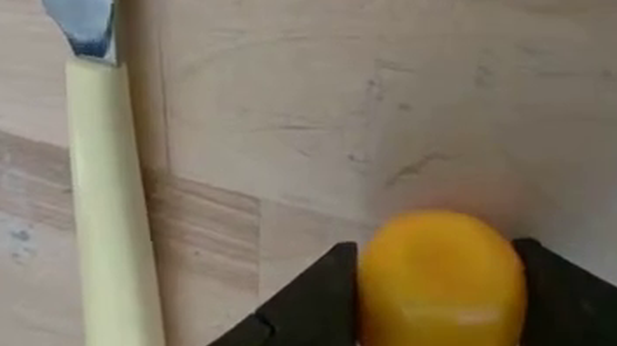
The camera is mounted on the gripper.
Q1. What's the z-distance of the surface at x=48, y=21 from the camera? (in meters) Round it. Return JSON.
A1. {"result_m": 0.12}

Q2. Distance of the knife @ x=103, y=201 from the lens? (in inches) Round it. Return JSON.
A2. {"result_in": 5}

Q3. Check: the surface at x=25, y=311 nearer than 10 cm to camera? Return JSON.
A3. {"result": false}

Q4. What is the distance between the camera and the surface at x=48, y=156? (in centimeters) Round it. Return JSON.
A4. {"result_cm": 14}

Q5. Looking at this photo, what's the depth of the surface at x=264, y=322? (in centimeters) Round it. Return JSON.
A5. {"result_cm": 7}

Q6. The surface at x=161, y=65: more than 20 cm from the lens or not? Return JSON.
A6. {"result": false}

